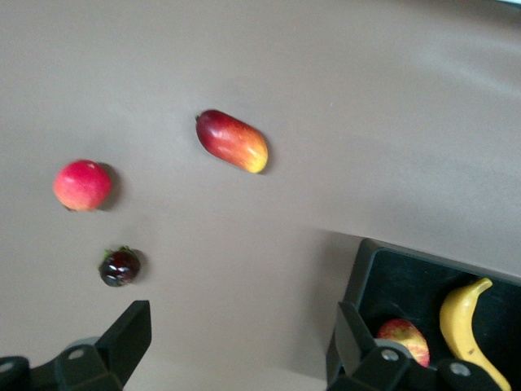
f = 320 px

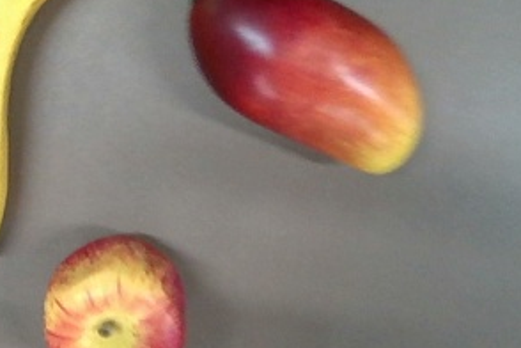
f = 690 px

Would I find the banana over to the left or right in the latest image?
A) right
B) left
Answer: B) left
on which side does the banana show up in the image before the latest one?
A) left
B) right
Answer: B) right
